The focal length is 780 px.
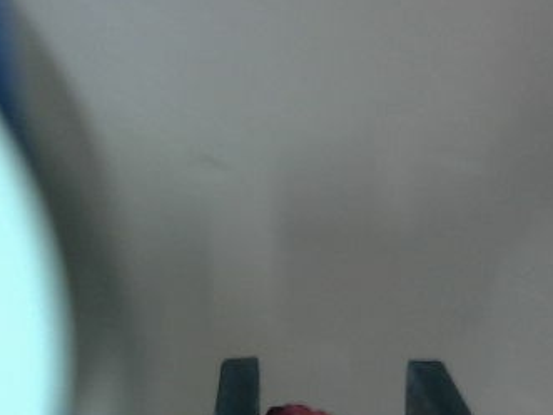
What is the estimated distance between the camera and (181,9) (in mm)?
185

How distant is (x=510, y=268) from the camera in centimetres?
19.7

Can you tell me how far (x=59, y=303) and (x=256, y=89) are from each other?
7.7 cm

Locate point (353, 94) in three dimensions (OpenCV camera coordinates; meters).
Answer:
(0.018, -0.027, 0.188)

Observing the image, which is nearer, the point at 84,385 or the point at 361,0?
the point at 361,0

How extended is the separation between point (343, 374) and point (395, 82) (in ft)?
0.256

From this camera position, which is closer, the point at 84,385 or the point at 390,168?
the point at 390,168

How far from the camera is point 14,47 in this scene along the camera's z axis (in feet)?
0.625

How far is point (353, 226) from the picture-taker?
0.197m

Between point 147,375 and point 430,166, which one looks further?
point 147,375

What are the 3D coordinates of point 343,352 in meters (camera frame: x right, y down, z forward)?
(0.018, 0.038, 0.207)

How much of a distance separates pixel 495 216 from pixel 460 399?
0.069 m

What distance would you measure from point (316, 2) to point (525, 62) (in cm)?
5.1

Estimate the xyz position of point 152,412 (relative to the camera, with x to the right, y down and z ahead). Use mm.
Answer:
(-34, 56, 214)

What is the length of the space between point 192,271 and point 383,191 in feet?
0.174

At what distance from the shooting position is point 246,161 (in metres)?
0.194

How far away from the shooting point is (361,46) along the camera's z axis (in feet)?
0.606

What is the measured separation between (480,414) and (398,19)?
0.106 meters

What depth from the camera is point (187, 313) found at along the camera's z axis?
20.5 cm

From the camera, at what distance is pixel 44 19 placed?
7.40 inches

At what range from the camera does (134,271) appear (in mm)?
203
